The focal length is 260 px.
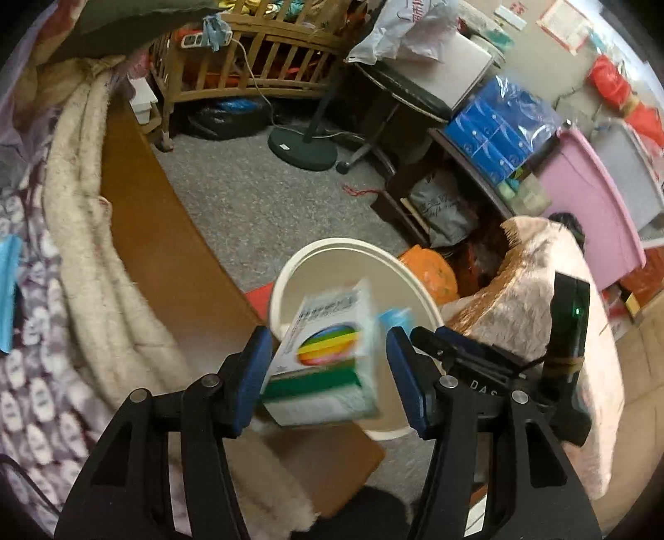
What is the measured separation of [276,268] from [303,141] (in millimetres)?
661

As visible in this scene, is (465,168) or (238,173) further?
(238,173)

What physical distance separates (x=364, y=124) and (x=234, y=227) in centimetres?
113.9

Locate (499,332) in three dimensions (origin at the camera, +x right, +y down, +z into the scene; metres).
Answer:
(0.354, 0.126, 0.432)

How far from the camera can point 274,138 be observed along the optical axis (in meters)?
0.983

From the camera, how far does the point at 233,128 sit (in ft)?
2.882

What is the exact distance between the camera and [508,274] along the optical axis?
15.11 inches

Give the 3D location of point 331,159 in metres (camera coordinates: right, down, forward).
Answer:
(0.013, -0.503, 1.072)

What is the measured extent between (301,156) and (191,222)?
0.920 meters

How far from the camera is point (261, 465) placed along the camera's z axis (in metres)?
0.101

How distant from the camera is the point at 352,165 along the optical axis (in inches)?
43.49

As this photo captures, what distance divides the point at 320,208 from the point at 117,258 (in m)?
0.837

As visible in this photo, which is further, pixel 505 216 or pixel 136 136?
pixel 505 216

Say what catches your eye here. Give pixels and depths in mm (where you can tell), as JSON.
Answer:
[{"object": "round cream bin", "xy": [351, 248], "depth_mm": 365}, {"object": "fuzzy pink-brown throw", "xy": [540, 299], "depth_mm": 347}, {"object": "wooden crib", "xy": [249, 54]}, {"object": "white medicine box", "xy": [328, 353], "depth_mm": 103}]

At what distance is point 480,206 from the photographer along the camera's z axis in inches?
32.30

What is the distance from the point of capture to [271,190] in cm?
87.6

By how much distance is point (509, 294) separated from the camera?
0.378m
